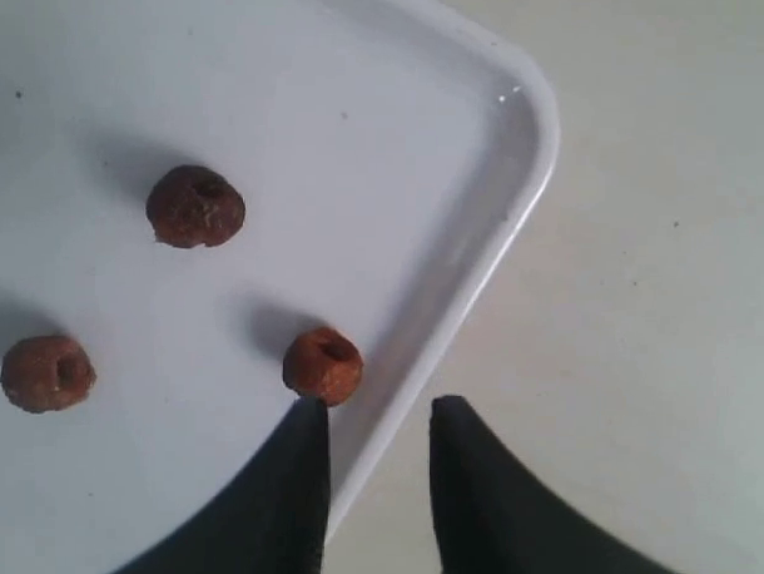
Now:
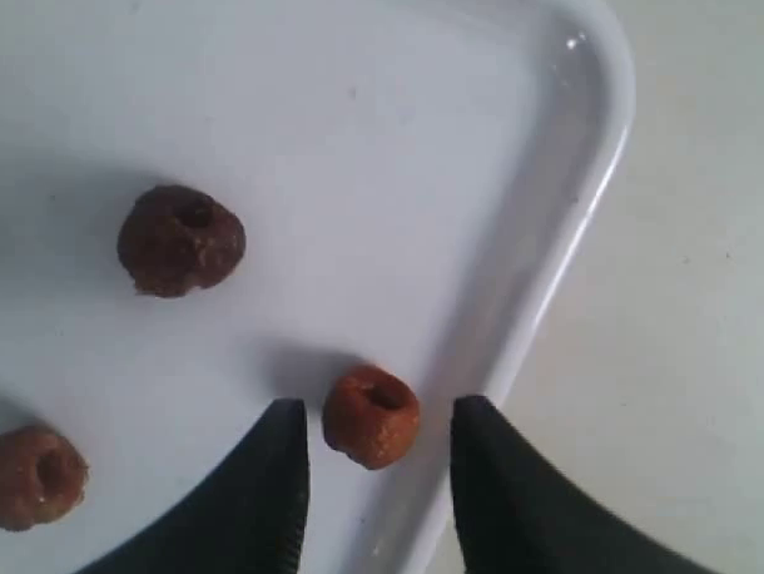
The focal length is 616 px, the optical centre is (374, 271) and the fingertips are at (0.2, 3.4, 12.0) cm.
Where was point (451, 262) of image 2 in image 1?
[404, 252]
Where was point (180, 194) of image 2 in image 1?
[200, 172]
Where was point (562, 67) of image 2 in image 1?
[504, 113]
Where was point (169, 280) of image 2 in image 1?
[182, 234]
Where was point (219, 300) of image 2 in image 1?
[219, 259]
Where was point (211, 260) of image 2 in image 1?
[214, 222]
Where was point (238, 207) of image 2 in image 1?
[244, 189]
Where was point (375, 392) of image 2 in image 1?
[328, 347]
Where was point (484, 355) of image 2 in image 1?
[420, 330]
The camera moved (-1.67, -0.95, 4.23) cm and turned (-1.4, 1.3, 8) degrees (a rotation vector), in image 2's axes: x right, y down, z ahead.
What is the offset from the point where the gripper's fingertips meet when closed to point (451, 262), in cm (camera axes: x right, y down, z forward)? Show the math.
Same point in image 1: (404, 252)
Lens distortion: small
Corrected for the turn = (404, 252) rotated by (1.4, -1.3, -8) degrees = (386, 234)
Shift in x = 386 - 451 = -65 px
Pixels from centre = 386 - 374 = 12 px
Depth = (focal length * move right - pixels from centre * move ahead) / shift = (616 * (-1.67) - 12 * 4.23) / (-65) = (-1028.72 - 50.76) / (-65) = -1079.48 / (-65) = 16.6 cm
Right of the camera = (x - centre x) * depth / focal length = (451 - 374) * 16.6 / 616 = 2.1 cm
Down from the camera = (y - centre y) * depth / focal length = (262 - 271) * 16.6 / 616 = -0.2 cm
From the fingertips = (right, down, depth) - fingertips = (2.1, -0.2, 16.6) - (0.2, 3.4, 12.0) = (1.9, -3.6, 4.6) cm
Between the fingers? no
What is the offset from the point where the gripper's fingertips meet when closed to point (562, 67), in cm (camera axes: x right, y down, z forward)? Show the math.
Same point in image 1: (504, 113)
Lens distortion: small
Corrected for the turn = (504, 113) rotated by (1.4, -1.3, -8) degrees = (466, 82)
Shift in x = 466 - 562 = -96 px
Pixels from centre = 466 - 374 = 92 px
Depth = (focal length * move right - pixels from centre * move ahead) / shift = (616 * (-1.67) - 92 * 4.23) / (-96) = (-1028.72 - 389.16) / (-96) = -1417.88 / (-96) = 14.8 cm
Right of the camera = (x - centre x) * depth / focal length = (562 - 374) * 14.8 / 616 = 4.5 cm
Down from the camera = (y - centre y) * depth / focal length = (67 - 271) * 14.8 / 616 = -4.9 cm
From the fingertips = (right, down, depth) - fingertips = (4.5, -4.9, 14.8) - (0.2, 3.4, 12.0) = (4.3, -8.3, 2.8) cm
Between the fingers? no
